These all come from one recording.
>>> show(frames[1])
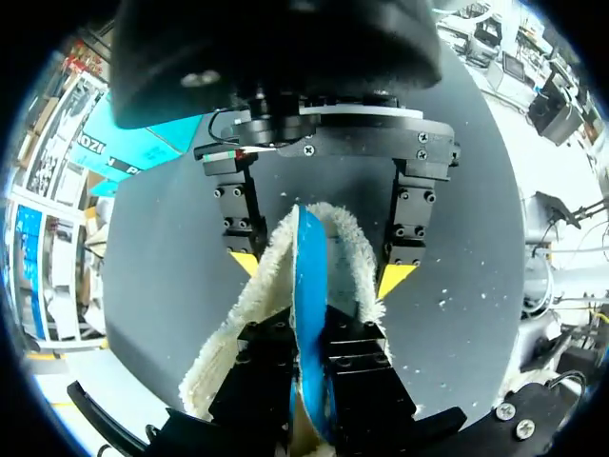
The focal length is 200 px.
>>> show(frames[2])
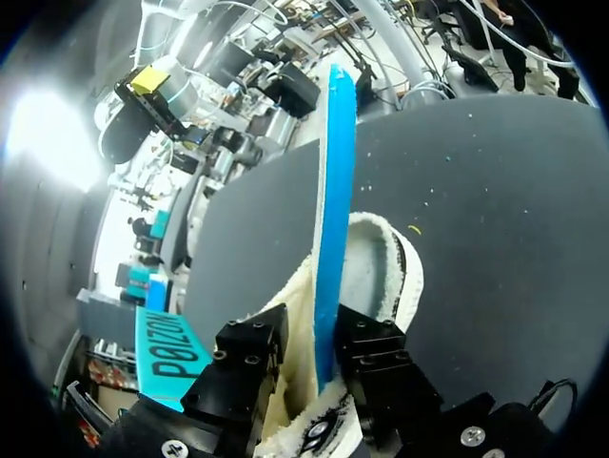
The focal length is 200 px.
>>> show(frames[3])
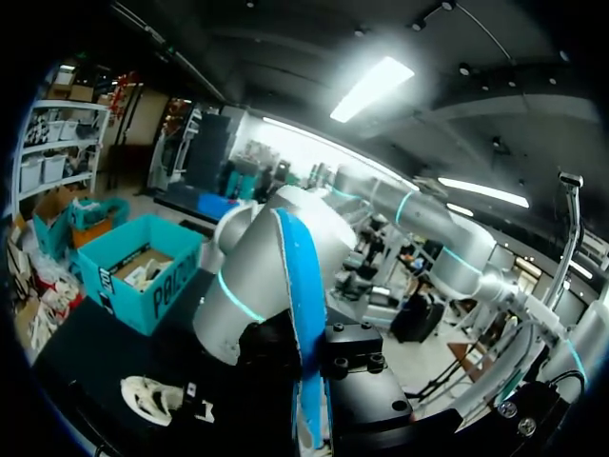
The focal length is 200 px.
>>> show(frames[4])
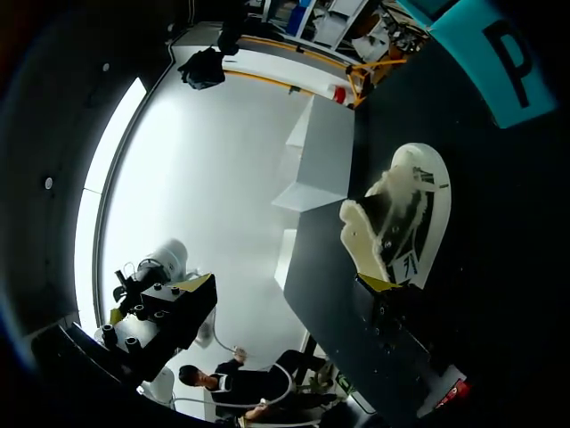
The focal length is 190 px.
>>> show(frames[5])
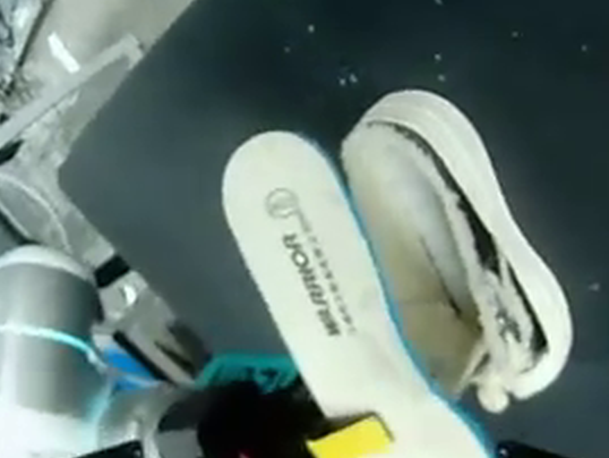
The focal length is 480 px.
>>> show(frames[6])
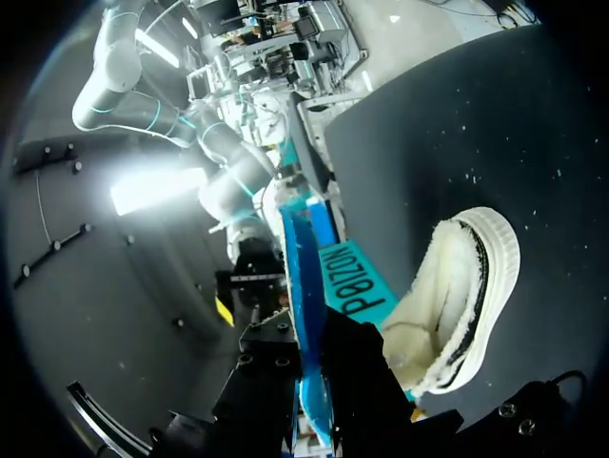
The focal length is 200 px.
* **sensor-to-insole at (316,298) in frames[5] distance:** 215mm
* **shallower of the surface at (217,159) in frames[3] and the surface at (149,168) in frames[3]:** the surface at (217,159) in frames[3]
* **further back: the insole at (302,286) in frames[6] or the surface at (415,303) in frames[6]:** the surface at (415,303) in frames[6]
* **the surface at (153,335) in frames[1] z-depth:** 186mm
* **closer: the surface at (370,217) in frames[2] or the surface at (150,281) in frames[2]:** the surface at (370,217) in frames[2]
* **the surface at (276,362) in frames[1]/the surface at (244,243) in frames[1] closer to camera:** the surface at (276,362) in frames[1]
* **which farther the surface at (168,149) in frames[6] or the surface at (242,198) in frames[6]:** the surface at (168,149) in frames[6]
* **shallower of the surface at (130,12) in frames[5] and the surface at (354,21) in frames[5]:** the surface at (354,21) in frames[5]
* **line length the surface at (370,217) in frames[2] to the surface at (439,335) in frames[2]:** 99mm
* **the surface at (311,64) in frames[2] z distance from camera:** 2542mm
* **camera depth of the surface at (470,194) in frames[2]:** 120mm
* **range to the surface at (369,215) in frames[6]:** 454mm
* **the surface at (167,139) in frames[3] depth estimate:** 2787mm
